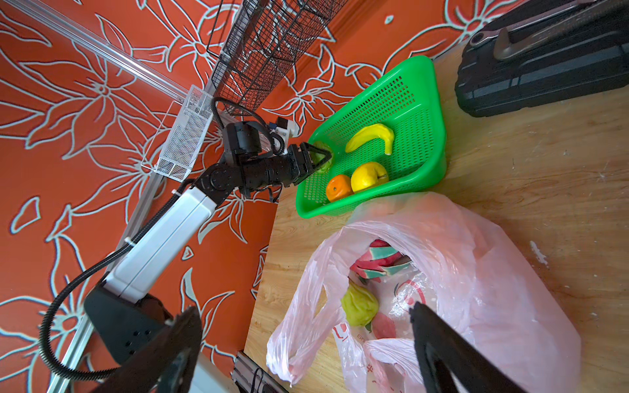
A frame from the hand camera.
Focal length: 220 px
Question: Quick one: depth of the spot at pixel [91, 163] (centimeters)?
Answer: 61.8 cm

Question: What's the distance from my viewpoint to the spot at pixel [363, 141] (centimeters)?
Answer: 58.0 cm

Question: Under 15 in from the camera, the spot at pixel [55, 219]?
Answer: no

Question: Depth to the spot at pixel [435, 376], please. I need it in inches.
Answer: 3.1 in

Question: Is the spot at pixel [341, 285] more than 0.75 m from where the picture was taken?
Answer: no

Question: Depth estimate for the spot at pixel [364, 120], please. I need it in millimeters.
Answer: 570 mm

